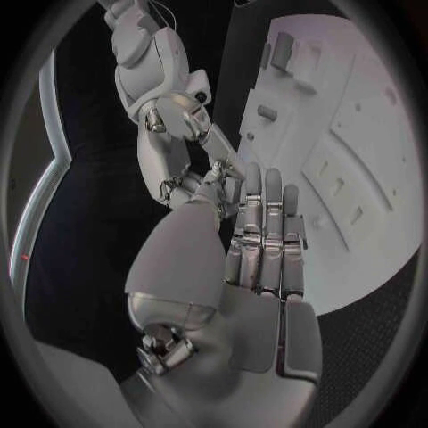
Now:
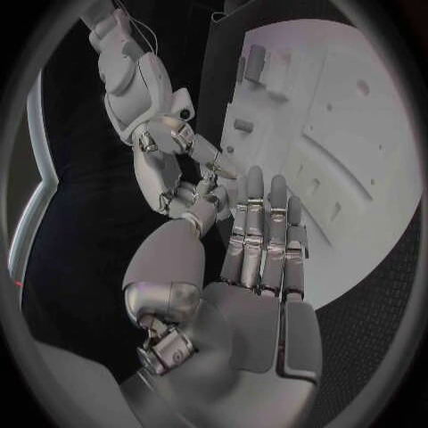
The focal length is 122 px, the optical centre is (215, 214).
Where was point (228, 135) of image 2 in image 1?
[249, 121]
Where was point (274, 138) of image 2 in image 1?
[298, 130]
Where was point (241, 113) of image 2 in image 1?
[264, 100]
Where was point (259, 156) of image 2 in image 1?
[282, 147]
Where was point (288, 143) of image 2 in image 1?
[313, 137]
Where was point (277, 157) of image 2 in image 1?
[301, 150]
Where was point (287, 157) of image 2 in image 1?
[312, 152]
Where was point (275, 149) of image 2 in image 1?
[300, 141]
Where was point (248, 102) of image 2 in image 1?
[272, 90]
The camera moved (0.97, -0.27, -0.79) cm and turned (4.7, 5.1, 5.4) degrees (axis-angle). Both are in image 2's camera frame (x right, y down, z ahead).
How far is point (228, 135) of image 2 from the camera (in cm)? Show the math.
Same point in image 1: (249, 121)
Lens distortion: too large to triangulate
Estimated depth ≈ 27.7 cm
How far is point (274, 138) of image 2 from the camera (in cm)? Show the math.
Same point in image 1: (298, 130)
Lens distortion: too large to triangulate
Estimated depth ≈ 17.2 cm
